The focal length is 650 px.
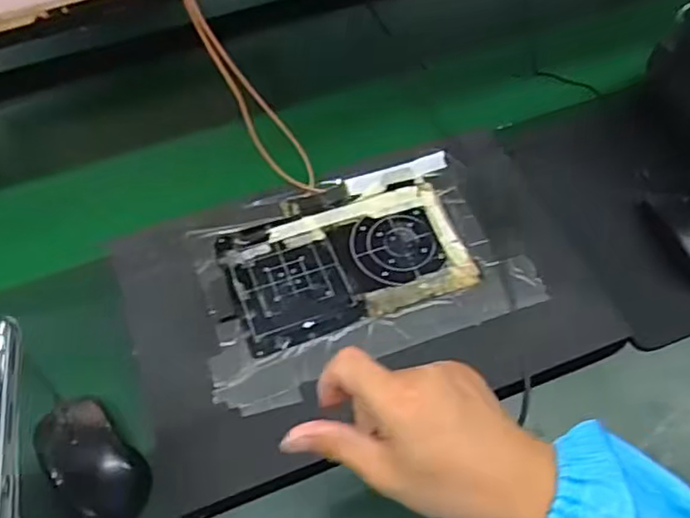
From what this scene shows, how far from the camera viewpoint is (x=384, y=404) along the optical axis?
35.3 cm

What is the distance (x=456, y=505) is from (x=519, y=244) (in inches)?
11.75

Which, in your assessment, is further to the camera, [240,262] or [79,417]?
[240,262]

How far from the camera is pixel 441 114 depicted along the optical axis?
0.722 metres

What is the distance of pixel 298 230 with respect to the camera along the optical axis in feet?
1.949

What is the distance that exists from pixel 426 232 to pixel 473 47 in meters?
0.282

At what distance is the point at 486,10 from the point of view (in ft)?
2.528

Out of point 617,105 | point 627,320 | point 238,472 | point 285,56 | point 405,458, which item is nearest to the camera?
point 405,458

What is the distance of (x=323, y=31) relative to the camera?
2.680ft

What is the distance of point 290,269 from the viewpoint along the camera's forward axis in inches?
22.52

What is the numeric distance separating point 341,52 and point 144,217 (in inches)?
12.48

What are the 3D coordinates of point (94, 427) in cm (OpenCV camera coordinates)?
(-19.3, 13.0, 49.9)

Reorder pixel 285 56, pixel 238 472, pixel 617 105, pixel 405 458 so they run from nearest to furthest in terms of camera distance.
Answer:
pixel 405 458, pixel 238 472, pixel 617 105, pixel 285 56

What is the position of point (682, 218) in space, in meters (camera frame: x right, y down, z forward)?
(0.313, -0.037, 0.597)

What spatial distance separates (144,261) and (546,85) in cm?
44.4

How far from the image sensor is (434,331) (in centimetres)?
52.8

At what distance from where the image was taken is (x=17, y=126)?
0.792 meters

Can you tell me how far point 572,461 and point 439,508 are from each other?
0.079 m

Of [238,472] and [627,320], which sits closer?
[238,472]

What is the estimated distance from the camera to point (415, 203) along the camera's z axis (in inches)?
23.78

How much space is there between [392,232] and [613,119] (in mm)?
248

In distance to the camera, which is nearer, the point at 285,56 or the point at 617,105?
the point at 617,105

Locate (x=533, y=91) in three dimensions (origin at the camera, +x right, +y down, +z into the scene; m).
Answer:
(0.199, -0.177, 0.682)
